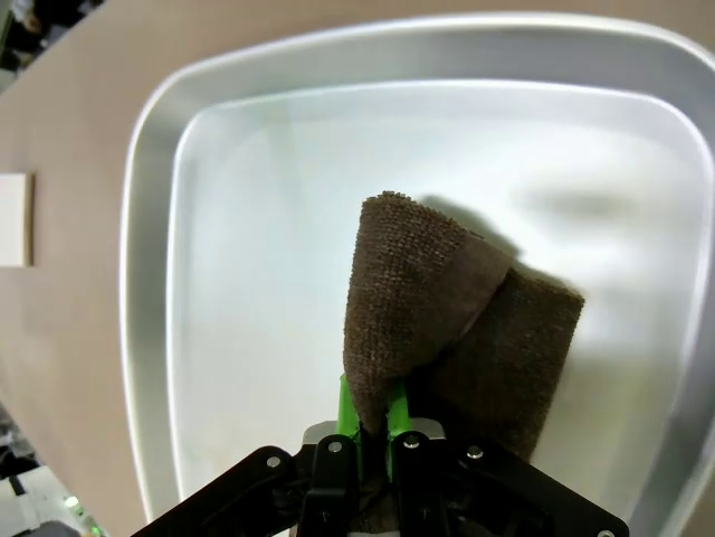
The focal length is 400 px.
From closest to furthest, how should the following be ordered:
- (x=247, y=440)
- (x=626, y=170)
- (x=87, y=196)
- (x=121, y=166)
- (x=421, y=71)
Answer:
(x=626, y=170)
(x=421, y=71)
(x=247, y=440)
(x=121, y=166)
(x=87, y=196)

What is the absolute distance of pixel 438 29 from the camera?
0.129m

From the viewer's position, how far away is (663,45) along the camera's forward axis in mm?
93

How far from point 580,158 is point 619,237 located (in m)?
0.032

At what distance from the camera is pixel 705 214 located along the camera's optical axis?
10.5 cm

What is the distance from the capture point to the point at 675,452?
0.112 metres

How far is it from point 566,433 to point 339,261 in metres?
0.119

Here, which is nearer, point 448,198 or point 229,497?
point 229,497

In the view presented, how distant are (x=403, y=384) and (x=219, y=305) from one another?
0.121 m

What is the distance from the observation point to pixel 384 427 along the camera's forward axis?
12.3 centimetres

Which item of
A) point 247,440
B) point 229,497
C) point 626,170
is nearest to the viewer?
point 229,497

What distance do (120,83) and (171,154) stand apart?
11.6 centimetres

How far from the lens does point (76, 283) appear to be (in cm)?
30.3

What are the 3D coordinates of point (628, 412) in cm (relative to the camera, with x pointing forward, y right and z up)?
(12.4, 10.2, -5.1)

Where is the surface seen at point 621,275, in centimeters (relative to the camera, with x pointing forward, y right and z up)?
(12.4, 9.4, 0.0)

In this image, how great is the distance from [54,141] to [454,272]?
1.366ft

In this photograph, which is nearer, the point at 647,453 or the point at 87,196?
the point at 647,453

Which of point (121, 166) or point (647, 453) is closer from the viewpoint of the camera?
point (647, 453)

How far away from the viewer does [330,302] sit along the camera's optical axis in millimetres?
180

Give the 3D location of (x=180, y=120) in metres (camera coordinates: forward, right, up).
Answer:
(0.206, -0.101, 0.089)

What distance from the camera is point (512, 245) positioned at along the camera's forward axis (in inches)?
5.61

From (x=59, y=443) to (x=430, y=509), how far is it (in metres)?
0.532

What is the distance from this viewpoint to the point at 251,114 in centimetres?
19.1
